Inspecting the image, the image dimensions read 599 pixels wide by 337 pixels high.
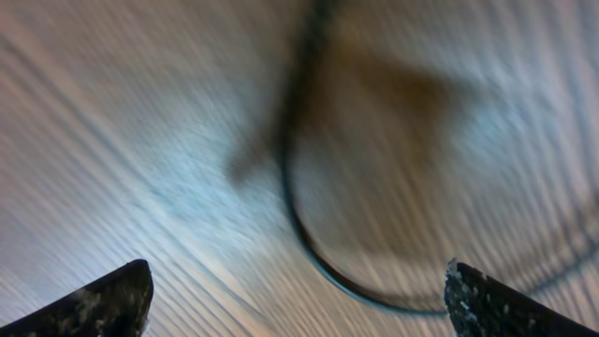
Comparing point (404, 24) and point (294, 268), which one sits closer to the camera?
point (404, 24)

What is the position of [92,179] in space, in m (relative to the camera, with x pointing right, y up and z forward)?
(-0.090, -0.004, 0.131)

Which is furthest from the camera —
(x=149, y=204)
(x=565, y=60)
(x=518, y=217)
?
(x=149, y=204)

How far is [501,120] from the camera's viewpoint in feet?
0.308

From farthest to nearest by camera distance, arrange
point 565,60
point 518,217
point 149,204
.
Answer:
point 149,204, point 518,217, point 565,60

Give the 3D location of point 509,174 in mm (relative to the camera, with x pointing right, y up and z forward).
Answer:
(70, -2, 101)

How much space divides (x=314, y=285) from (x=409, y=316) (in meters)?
0.044

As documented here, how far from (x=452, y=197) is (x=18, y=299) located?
243 mm

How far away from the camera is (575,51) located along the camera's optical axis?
0.275 feet

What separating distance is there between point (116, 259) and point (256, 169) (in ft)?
0.308

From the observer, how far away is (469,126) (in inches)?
3.79

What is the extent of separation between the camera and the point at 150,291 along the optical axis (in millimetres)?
96

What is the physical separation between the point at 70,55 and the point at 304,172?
0.310 feet

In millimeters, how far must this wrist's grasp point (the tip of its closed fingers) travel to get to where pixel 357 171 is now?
41

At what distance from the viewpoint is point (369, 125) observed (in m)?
0.101

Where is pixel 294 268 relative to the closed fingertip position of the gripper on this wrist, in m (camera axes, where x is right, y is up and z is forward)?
(-0.002, -0.010, 0.039)

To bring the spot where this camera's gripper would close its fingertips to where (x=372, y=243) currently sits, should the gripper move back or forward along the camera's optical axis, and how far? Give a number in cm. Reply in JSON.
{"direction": "forward", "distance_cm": 2.6}

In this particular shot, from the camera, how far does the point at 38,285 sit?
171 mm

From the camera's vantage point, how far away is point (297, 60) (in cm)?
9.6

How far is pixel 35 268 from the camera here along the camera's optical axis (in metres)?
0.164

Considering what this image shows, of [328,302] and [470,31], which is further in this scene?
[328,302]

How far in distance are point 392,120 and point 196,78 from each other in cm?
6.8

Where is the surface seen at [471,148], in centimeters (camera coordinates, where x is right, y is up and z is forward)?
(5.6, 0.7, 9.9)

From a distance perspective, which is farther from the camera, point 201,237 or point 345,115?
point 201,237

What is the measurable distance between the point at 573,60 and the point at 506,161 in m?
0.033

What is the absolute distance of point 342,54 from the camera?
0.306 feet

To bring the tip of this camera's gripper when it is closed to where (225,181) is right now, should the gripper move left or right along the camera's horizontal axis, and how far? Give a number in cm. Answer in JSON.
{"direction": "left", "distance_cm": 2.9}
